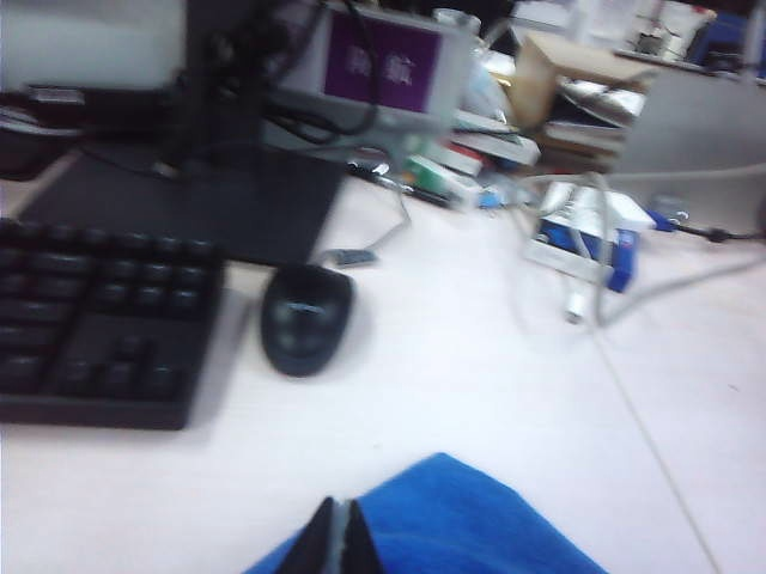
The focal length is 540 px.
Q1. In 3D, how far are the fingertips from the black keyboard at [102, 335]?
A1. Approx. 255 mm

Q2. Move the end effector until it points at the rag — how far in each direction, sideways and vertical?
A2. 35 mm to the right and 128 mm down

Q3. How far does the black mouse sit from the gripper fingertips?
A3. Approx. 247 mm

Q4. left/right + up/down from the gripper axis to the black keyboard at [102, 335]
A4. 153 mm to the left and 89 mm down

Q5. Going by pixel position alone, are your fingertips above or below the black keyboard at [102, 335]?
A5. Below

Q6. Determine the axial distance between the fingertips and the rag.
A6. Approx. 94 mm

